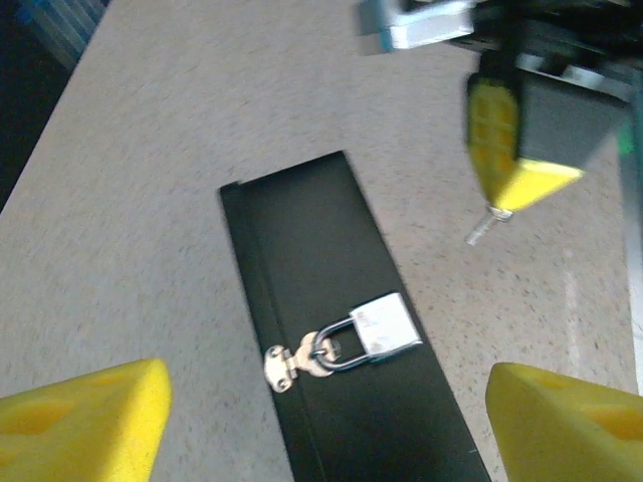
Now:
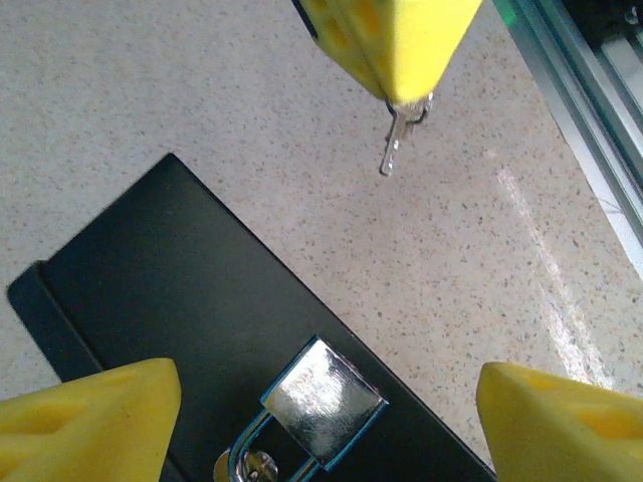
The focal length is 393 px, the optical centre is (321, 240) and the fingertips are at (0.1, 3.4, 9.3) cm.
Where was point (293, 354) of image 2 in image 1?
[376, 295]
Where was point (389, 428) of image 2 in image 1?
[418, 358]
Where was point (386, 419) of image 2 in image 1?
[419, 351]
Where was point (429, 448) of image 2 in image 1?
[433, 385]
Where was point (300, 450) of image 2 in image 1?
[360, 348]
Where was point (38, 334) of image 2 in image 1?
[230, 222]
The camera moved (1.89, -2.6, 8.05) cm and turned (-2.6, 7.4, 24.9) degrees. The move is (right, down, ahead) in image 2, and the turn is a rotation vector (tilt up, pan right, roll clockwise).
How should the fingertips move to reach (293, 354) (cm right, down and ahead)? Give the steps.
In image 1: (376, 295)
Lens distortion: small
Without the rotation = (376, 295) rotated by (2.6, -7.4, -24.9) degrees = (340, 260)
Parallax in y = 260 - 354 = -94 px
Pixels from centre = 260 - 240 = 20 px
Depth = (focal length * move down - pixels from centre * move ahead) / parallax = (393 * (-2.6) - 20 * 8.05) / (-94) = (-1021.8 - 161) / (-94) = -1182.8 / (-94) = 12.6 cm
Right of the camera = (x - centre x) * depth / focal length = (293 - 321) * 12.6 / 393 = -0.9 cm
Down from the camera = (y - centre y) * depth / focal length = (354 - 240) * 12.6 / 393 = 3.7 cm
Offset = (right, down, depth) - fingertips = (-0.9, 3.7, 12.6) - (0.1, 3.4, 9.3) = (-1.0, 0.3, 3.3) cm
If I closed now, would that point be between the fingertips? no
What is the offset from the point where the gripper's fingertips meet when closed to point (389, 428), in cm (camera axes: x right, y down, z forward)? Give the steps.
In image 1: (418, 358)
Lens distortion: small
Without the rotation = (418, 358) rotated by (2.6, -7.4, -24.9) degrees = (401, 297)
Parallax in y = 297 - 428 = -131 px
Pixels from centre = 297 - 240 = 57 px
Depth = (focal length * move down - pixels from centre * move ahead) / parallax = (393 * (-2.6) - 57 * 8.05) / (-131) = (-1021.8 - 458.85) / (-131) = -1480.65 / (-131) = 11.3 cm
Right of the camera = (x - centre x) * depth / focal length = (389 - 321) * 11.3 / 393 = 2.0 cm
Down from the camera = (y - centre y) * depth / focal length = (428 - 240) * 11.3 / 393 = 5.4 cm
Offset = (right, down, depth) - fingertips = (2.0, 5.4, 11.3) - (0.1, 3.4, 9.3) = (1.9, 2.0, 2.0) cm
If I closed now, would that point be between the fingertips? no
